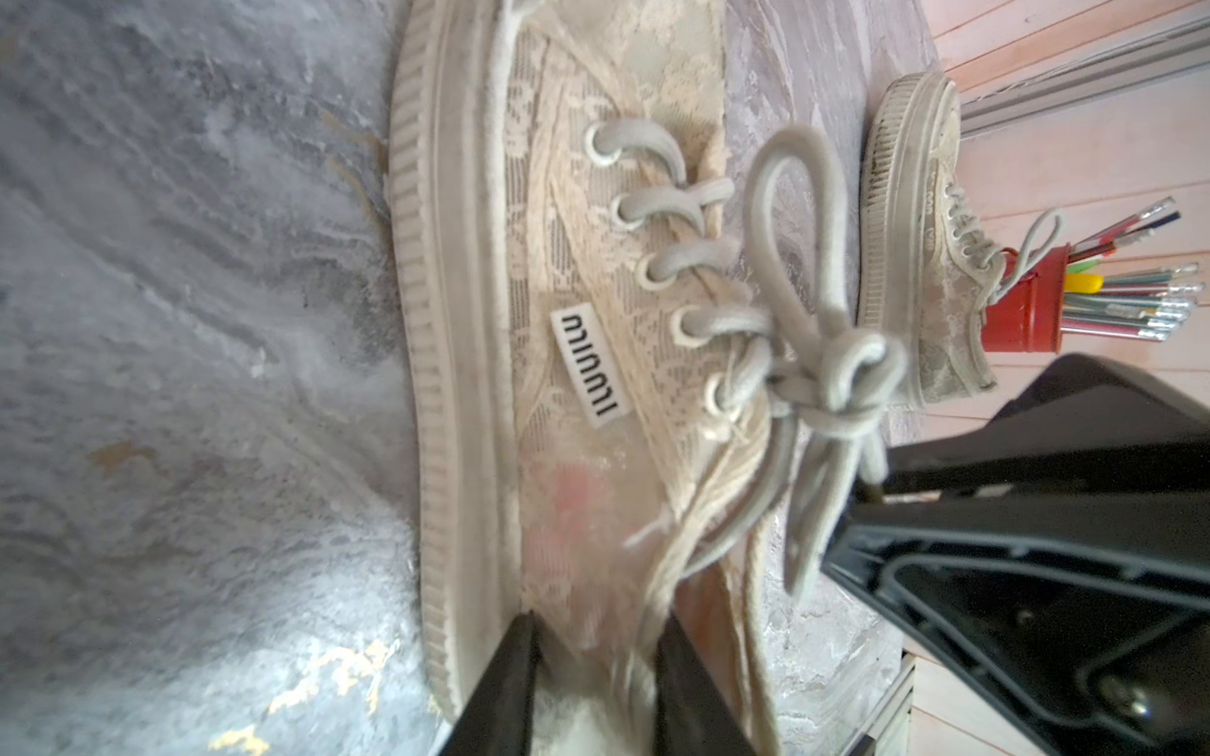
In reality, the white tag at (590, 363) is 0.4 inches wide.
The distance between the camera and the red pencil cup comes out to 15.0 inches.
End to end, the white tag at (590, 363) spans about 1.0 inches.
Measured from the camera, the shoe at (615, 395) is 3.7 inches away.
The shoe at (615, 395) and the white tag at (590, 363) sit about 0.4 inches from each other.
The camera is separated from the white tag at (590, 363) by 3.8 inches.
